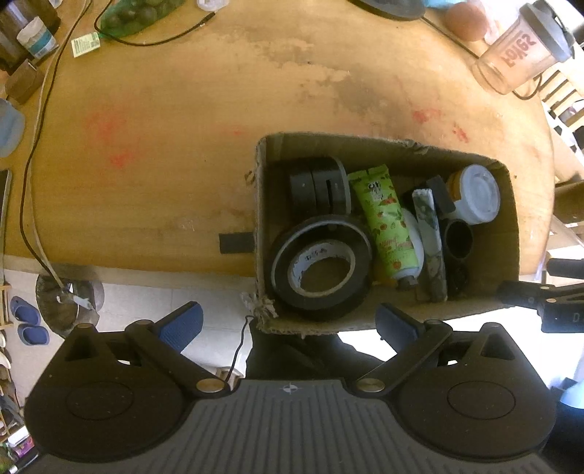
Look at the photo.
**Question:** what is the distance from camera to the round wooden table seen at [183, 146] minus the distance to the white-lidded jar seen at [476, 193]
(Unit: cm) A rough figure will do. Write numbers in words.
**Answer:** five centimetres

**Question:** Estimate depth: the small black cup seen at [458, 239]. (Unit: cm) A rough figure will do. Write numbers in words.
**Answer:** twenty-two centimetres

**Question:** Quick one: depth of the cardboard box seen at [387, 233], in cm? A rough figure will do. Write numbers in words.
**Answer:** twenty-one centimetres

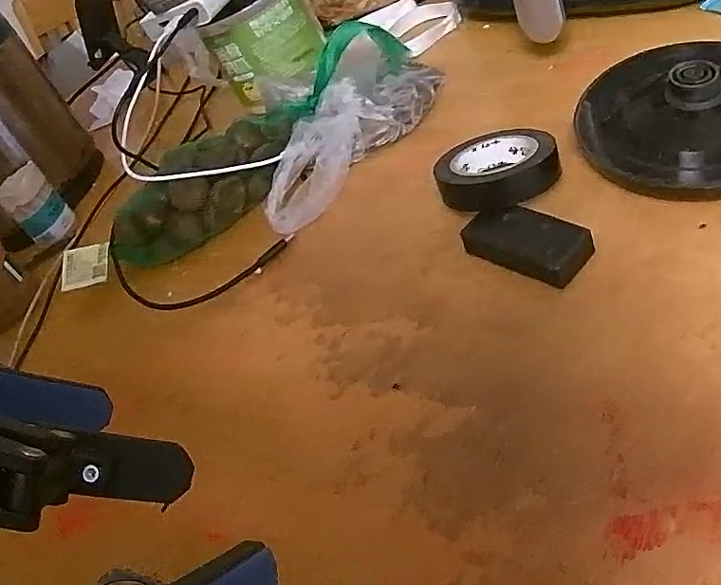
**Question:** what is the distance from camera to the surface at [228, 32] minus the distance to the surface at [580, 319]
(Unit: cm) A rough figure will do. Write numbers in words.
**Answer:** twenty-two centimetres

**Question:** Estimate depth: the surface at [28, 169]. (Unit: cm) A rough figure will do. Write numbers in words.
**Answer:** fifty-eight centimetres

**Question:** Quick one: depth of the surface at [325, 202], in cm? A rough figure will do. Write numbers in words.
**Answer:** forty-seven centimetres

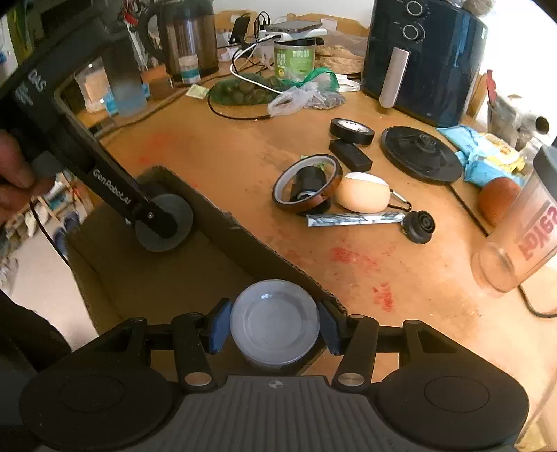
**Question:** what is the distance from camera to the black block seen at [350, 155] minus the distance to the beige egg-shaped case seen at [364, 193]
(Unit: cm) A rough figure will do. Write numbers in words.
**Answer:** nine centimetres

**Question:** Estimate depth: the black air fryer seen at [423, 59]. (Unit: cm) A rough figure will do. Write numbers in words.
**Answer:** thirty-five centimetres

**Question:** Quick one: depth of the foil stick seen at [355, 219], in cm? A rough figure will do. Write numbers in words.
**Answer:** twenty-eight centimetres

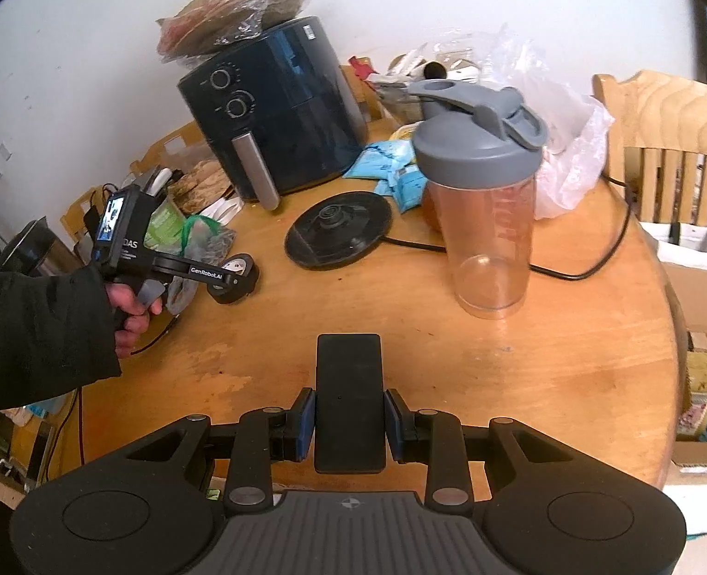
**Question:** what is the distance from camera to the flat black rectangular block seen at [350, 385] minus the distance to the surface at [372, 547]
(Unit: cm) A rough figure will do. Write numbers in words.
**Answer:** nine centimetres

**Question:** Estimate depth: the round wooden table seen at [562, 353]. (Unit: cm) A rough figure will do. Write numbers in words.
**Answer:** twenty-six centimetres

**Question:** Quick one: depth of the surface at [156, 399], in cm? A rough figure will do. Write numbers in words.
**Answer:** thirty-eight centimetres

